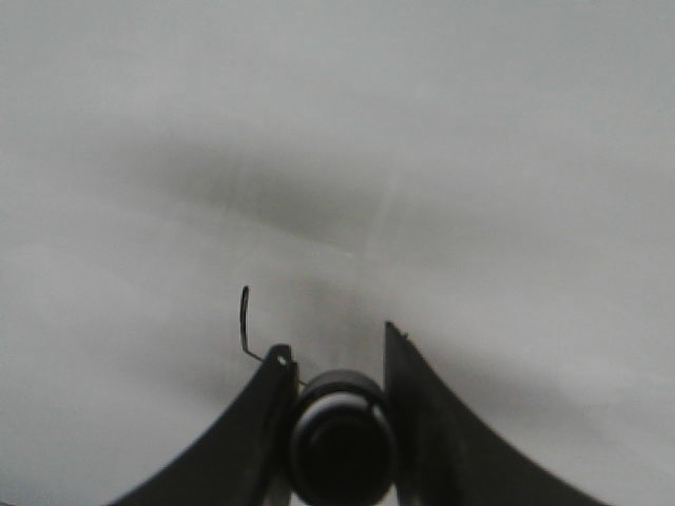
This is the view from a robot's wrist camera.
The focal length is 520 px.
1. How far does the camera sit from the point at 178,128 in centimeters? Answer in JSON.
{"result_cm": 16.4}
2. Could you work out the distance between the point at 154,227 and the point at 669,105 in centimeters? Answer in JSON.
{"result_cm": 16.3}
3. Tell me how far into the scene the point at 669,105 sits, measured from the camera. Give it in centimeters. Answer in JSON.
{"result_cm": 12.8}
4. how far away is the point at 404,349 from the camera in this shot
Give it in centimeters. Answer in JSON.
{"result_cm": 10.6}
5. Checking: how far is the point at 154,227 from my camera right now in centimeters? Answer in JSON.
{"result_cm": 19.0}
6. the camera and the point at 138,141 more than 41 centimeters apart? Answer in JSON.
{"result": false}
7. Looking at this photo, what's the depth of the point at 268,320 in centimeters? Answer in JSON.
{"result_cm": 20.5}
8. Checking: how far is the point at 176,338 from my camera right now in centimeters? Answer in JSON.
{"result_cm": 22.1}
